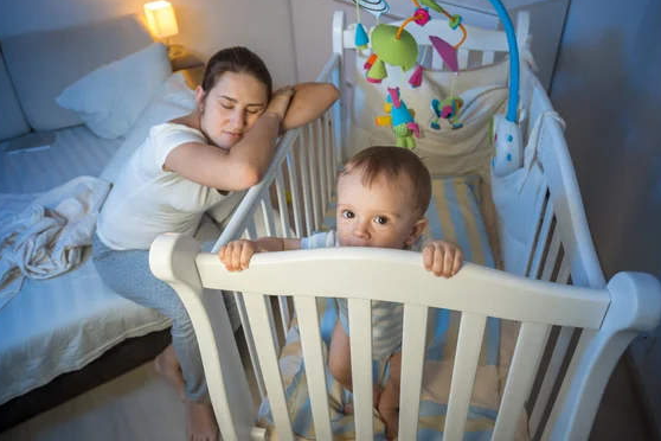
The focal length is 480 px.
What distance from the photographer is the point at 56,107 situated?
7.89 ft

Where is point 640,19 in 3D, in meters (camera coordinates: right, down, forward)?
(0.90, -0.59, 1.39)

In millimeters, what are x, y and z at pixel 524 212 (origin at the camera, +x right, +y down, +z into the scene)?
(499, -20, 1232)

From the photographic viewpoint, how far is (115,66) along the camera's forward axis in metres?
2.26

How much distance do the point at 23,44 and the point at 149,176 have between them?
5.63ft

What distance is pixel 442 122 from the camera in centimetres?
157

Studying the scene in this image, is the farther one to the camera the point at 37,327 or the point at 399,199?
the point at 37,327

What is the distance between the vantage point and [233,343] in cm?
87

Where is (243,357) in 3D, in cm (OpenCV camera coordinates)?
(-29, 46, 161)

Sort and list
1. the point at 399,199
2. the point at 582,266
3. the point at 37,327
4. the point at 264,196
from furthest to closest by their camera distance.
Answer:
the point at 37,327
the point at 264,196
the point at 399,199
the point at 582,266

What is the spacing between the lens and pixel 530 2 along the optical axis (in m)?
1.64

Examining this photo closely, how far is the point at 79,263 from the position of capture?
1524 millimetres

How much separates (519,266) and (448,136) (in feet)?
1.79

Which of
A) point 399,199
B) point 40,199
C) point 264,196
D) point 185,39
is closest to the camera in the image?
point 399,199

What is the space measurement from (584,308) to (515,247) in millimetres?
699

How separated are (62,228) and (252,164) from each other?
0.94 meters

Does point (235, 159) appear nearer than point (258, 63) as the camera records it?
Yes

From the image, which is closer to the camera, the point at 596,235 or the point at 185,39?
the point at 596,235

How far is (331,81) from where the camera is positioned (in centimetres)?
158

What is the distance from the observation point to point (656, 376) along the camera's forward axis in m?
1.32

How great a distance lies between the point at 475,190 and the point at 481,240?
0.27 m

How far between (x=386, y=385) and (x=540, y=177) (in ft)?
1.98

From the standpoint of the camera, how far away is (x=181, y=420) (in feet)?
4.80
